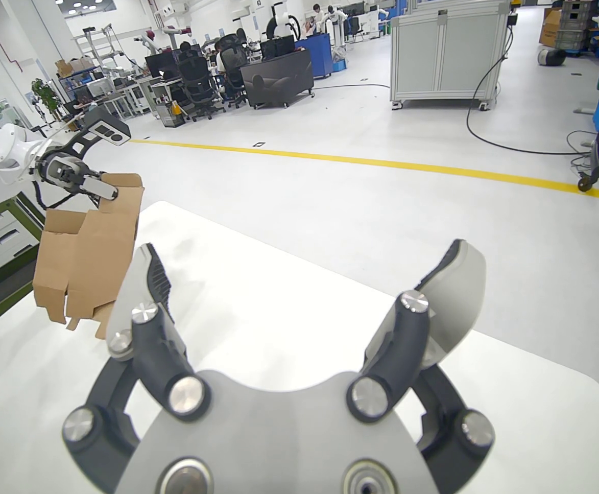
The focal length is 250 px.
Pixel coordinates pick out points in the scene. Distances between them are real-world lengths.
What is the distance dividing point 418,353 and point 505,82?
442.0 centimetres

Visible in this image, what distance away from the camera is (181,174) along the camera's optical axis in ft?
7.738

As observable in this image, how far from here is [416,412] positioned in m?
0.278

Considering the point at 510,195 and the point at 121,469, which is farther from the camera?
the point at 510,195

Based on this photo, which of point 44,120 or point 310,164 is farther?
point 44,120

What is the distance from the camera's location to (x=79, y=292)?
34.3 cm

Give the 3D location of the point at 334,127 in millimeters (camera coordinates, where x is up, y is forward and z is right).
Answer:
(1338, 2589, 385)

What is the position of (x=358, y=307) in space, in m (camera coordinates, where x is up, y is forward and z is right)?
(-0.093, 0.396, 0.093)

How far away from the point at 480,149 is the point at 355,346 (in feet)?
7.128

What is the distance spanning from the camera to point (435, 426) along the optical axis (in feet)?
0.243

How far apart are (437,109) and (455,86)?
288mm

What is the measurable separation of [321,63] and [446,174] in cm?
356.7

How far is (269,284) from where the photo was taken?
46.0 cm

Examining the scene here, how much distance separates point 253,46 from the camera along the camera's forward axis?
318.9 cm

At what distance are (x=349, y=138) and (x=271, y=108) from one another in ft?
5.840

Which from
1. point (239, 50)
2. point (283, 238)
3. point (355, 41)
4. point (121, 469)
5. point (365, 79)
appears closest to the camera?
point (121, 469)

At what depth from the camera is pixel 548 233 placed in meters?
1.141

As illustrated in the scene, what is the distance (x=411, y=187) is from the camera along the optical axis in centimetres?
160.9

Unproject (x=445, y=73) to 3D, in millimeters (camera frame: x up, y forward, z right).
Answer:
(1758, 2246, 1495)

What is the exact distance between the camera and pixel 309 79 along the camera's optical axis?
330.4 centimetres

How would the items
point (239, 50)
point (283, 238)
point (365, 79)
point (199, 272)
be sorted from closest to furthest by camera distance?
point (199, 272), point (283, 238), point (239, 50), point (365, 79)

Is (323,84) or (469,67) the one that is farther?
(323,84)

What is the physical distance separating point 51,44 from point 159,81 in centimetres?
191.2
